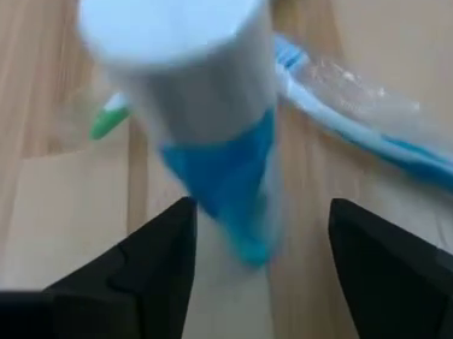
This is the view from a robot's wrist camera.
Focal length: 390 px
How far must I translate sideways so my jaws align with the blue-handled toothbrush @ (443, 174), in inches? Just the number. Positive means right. +1.9
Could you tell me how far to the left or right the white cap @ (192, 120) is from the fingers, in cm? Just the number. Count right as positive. -1.5
